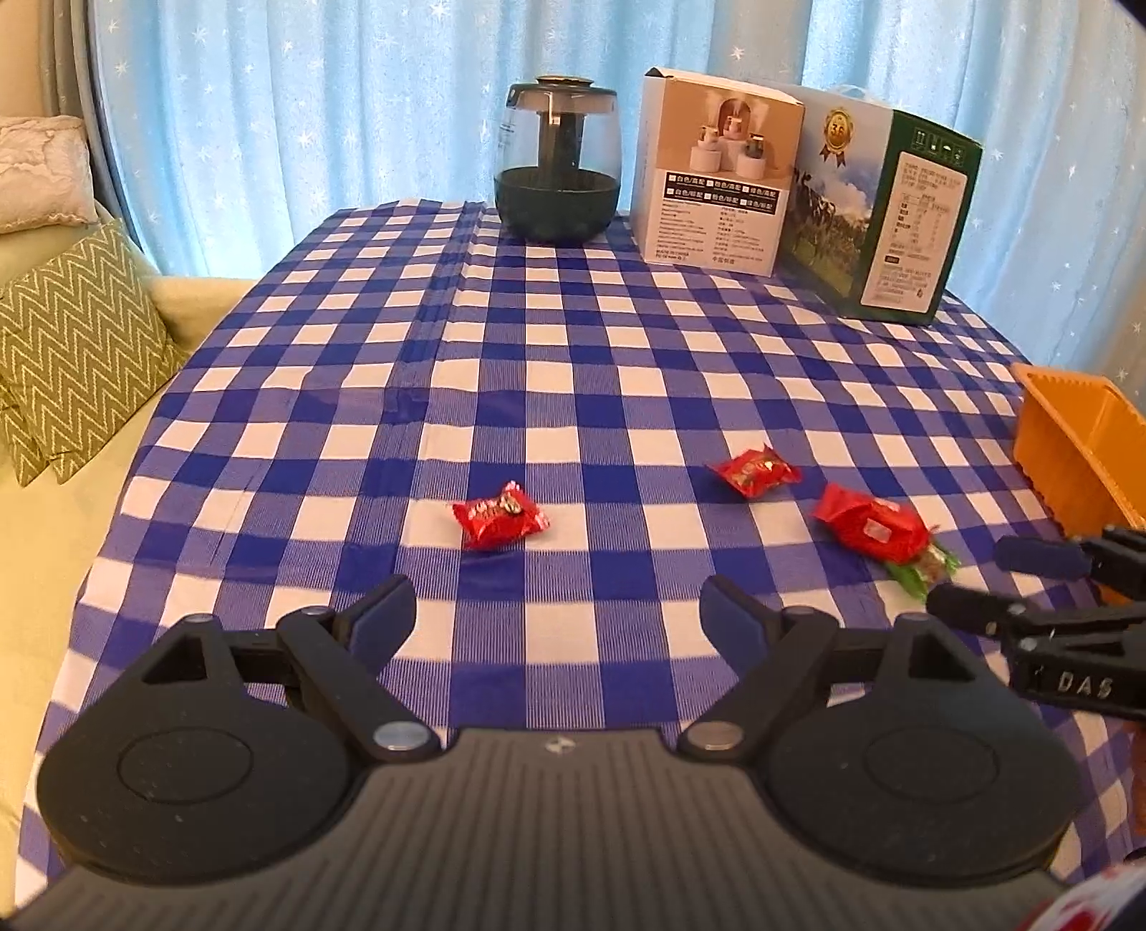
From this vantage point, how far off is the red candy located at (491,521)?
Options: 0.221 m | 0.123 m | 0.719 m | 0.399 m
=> 0.221 m
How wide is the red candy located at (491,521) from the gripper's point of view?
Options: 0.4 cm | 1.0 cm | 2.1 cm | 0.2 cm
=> 2.1 cm
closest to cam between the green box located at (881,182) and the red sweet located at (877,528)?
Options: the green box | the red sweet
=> the red sweet
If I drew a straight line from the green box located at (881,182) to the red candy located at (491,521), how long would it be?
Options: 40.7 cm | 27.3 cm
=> 40.7 cm
